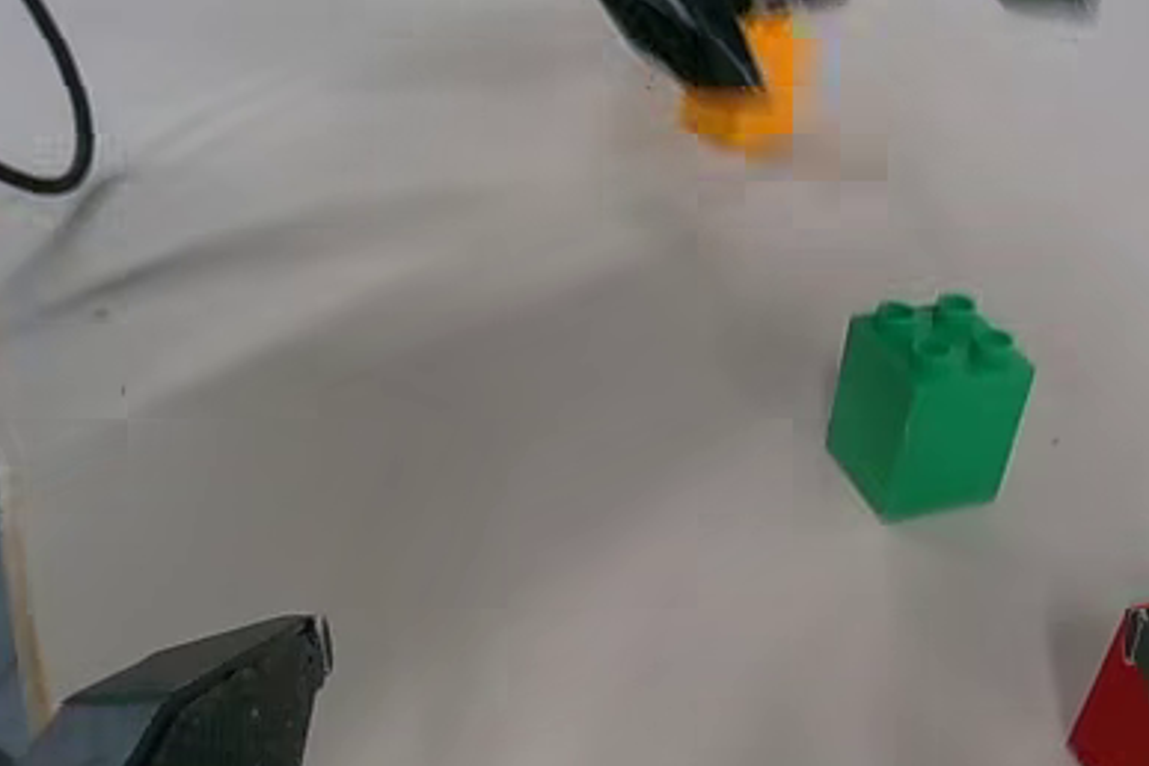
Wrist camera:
Assuming the lens faces north, is the red cube at column 1117, row 740 east or west of the green cube at column 930, row 384?
East.
To centre the green cube at column 930, row 384 in a zoomed-in view, which direction should the image itself be dragged, left or right?
Left.
Using screen coordinates where y increases downward, is the dy needed to move a cursor from the green cube at column 930, row 384 to the red cube at column 1117, row 740 positive or negative?
Positive.
